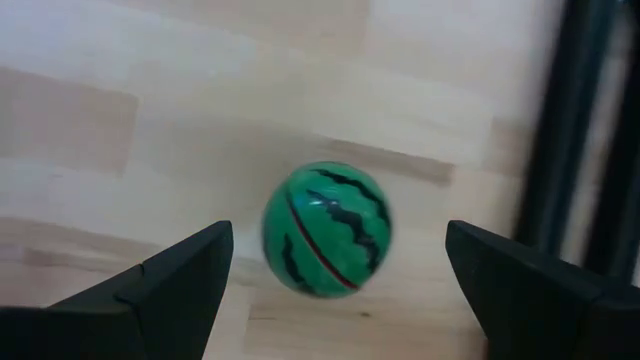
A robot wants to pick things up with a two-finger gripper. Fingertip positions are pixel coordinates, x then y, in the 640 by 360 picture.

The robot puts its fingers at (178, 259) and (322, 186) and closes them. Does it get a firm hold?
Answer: No

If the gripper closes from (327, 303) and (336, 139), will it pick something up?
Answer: Yes

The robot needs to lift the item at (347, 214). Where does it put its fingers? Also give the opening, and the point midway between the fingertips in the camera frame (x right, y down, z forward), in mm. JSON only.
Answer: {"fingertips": [[251, 272], [391, 175]], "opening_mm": 82, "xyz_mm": [1, 22, 157]}

